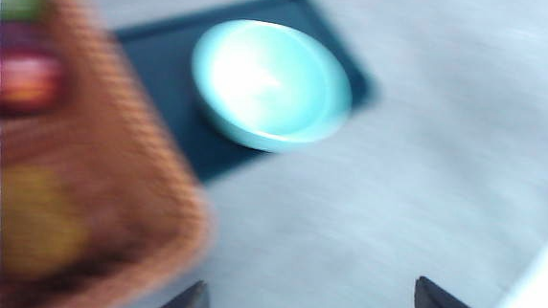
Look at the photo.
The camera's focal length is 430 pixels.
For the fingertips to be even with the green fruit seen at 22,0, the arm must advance 22 cm.
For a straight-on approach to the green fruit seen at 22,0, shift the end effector 20 cm left and 9 cm up.
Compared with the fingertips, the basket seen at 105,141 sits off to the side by 15 cm left.
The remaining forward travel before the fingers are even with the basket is 20 cm.
